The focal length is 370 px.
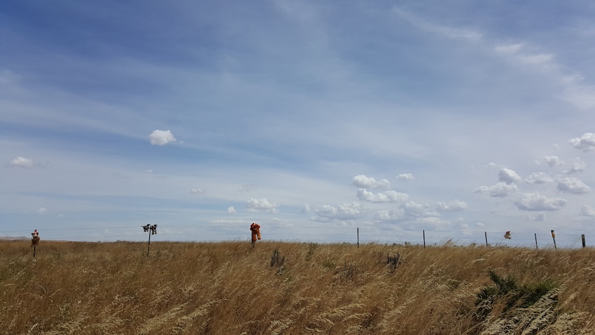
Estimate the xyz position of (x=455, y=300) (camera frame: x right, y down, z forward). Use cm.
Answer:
(288, 243, 669)

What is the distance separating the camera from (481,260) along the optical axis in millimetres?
11055

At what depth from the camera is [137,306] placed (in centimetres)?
589

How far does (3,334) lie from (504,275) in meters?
10.7

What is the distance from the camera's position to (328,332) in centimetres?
534

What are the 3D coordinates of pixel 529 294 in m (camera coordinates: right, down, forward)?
(4.19, 2.29, 6.64)

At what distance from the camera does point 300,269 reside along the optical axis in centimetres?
949

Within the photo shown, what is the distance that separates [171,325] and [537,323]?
214 inches

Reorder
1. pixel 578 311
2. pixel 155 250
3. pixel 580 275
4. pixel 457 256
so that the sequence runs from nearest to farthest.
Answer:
pixel 578 311
pixel 580 275
pixel 457 256
pixel 155 250

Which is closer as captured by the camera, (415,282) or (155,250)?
(415,282)

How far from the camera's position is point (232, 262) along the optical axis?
1016 cm

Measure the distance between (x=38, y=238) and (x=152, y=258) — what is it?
884cm

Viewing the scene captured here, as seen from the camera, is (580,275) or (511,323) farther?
(580,275)

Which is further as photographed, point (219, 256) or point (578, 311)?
point (219, 256)

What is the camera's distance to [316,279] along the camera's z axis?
8.10 m

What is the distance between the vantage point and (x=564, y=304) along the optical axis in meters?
6.33

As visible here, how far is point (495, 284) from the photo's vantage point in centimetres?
841

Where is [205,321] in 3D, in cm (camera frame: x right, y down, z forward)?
(-139, 232, 555)

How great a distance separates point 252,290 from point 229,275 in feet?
4.10

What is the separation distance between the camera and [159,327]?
16.2 ft

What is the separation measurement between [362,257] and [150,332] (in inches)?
329

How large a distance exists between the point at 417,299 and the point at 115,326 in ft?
16.1

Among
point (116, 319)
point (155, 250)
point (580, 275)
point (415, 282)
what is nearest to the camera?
point (116, 319)
